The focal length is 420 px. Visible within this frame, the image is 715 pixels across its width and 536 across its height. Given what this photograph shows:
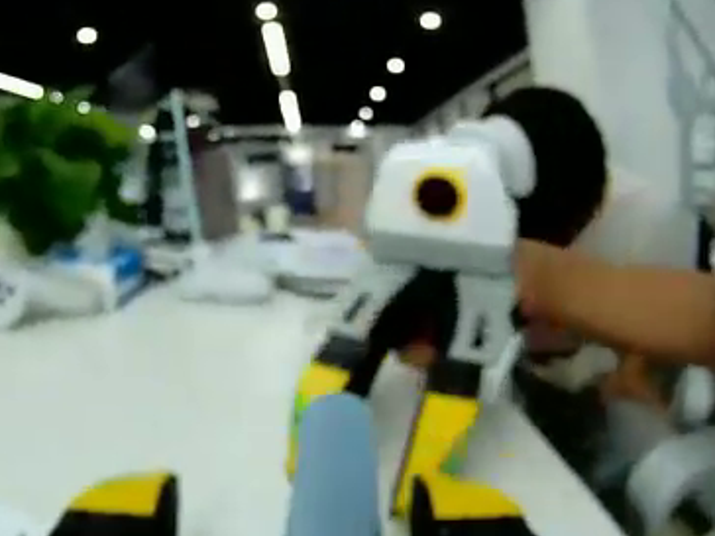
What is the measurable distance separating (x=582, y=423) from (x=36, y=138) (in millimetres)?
795

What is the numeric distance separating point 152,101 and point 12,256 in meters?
1.570

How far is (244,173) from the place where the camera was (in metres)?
6.059

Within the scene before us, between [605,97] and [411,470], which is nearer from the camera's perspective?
[411,470]

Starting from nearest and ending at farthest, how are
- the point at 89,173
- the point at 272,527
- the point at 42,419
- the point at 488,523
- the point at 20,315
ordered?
the point at 488,523, the point at 272,527, the point at 42,419, the point at 20,315, the point at 89,173

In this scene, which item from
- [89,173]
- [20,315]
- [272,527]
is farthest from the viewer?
[89,173]

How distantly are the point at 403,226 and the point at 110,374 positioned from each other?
0.212 meters

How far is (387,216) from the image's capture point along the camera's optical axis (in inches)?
8.55

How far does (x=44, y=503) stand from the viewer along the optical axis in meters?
0.110

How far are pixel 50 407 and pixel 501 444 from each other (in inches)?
9.81

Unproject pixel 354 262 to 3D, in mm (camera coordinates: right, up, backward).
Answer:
(-5, 10, -726)

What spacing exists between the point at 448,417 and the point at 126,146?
1.607ft

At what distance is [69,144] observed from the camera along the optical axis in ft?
1.252

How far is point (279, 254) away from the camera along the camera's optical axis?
754 mm

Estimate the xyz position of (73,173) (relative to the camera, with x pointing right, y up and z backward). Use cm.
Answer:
(-28.9, 10.2, -35.1)

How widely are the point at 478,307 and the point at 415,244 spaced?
1.86 inches

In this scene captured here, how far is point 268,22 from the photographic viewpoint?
3.635 metres

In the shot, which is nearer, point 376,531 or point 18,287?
point 376,531

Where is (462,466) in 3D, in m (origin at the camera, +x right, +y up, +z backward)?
(0.050, -0.089, -0.172)

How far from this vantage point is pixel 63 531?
0.059m

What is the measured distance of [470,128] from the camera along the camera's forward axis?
0.749 ft

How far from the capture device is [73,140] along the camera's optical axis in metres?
0.384
